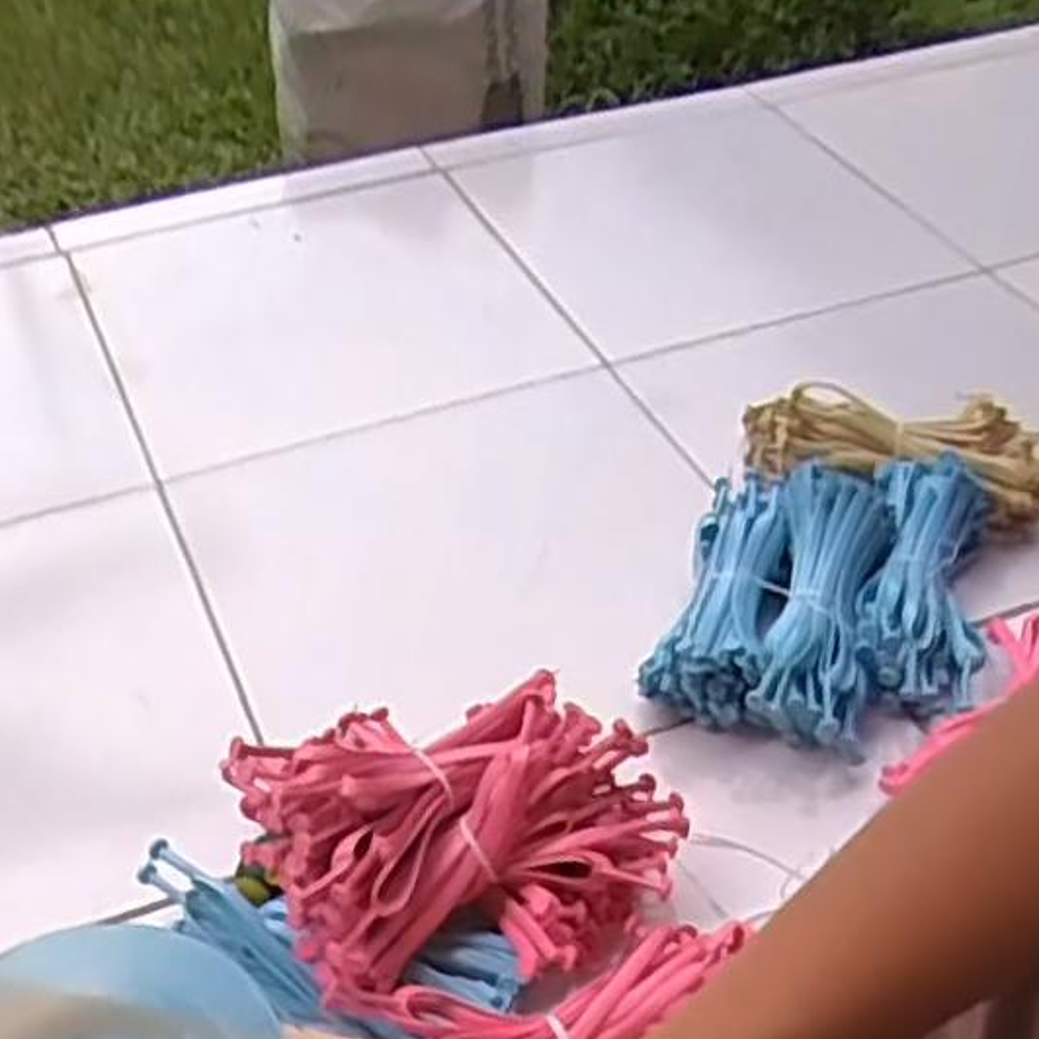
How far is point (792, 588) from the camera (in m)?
0.87
